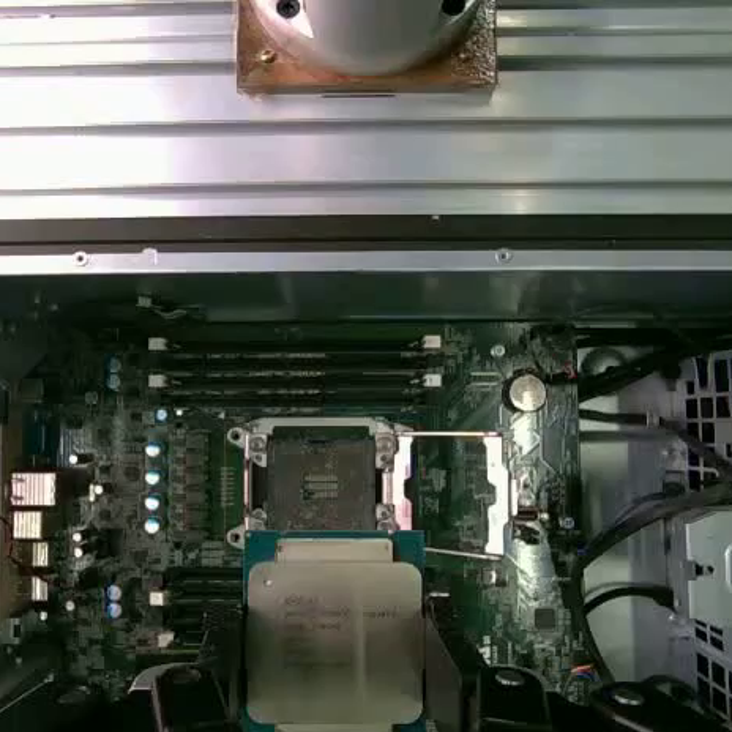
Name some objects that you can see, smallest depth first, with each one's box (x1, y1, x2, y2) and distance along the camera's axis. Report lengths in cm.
1. black cable: [584, 584, 675, 614]; 34.5 cm
2. green computer motherboard: [16, 309, 579, 697]; 35.1 cm

